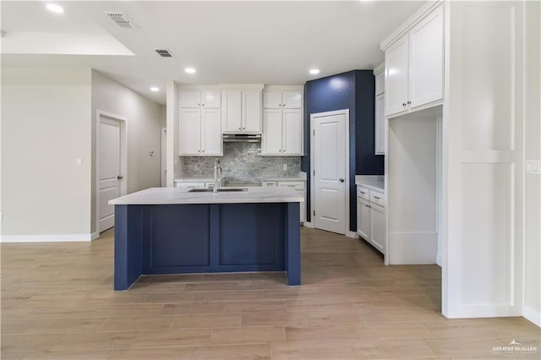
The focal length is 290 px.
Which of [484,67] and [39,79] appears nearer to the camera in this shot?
[484,67]

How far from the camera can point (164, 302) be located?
2.46m

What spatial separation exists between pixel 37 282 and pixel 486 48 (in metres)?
4.50

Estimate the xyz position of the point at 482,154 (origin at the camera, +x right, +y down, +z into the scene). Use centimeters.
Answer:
(160, -19, 216)

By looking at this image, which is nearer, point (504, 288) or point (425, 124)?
point (504, 288)

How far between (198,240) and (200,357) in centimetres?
142

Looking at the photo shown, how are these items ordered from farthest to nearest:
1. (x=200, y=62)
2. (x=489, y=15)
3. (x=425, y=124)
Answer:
(x=200, y=62) → (x=425, y=124) → (x=489, y=15)

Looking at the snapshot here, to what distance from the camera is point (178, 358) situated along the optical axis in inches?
68.7

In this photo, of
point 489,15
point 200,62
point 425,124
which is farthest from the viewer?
point 200,62

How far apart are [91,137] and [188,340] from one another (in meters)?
3.71

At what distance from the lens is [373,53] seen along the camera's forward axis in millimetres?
3760

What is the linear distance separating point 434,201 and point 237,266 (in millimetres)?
2399

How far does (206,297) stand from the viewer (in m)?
2.55

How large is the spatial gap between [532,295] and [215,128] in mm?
4801

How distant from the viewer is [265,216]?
307 cm

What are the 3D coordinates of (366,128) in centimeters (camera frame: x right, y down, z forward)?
(150, -81, 446)

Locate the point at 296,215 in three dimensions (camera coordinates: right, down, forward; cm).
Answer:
(25, 34, 277)

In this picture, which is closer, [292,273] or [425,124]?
[292,273]

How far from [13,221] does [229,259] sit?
3.60m

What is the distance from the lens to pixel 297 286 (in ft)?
9.05

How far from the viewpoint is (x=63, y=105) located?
4.32 metres

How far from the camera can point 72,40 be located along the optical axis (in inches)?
149

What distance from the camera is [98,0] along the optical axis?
8.20ft
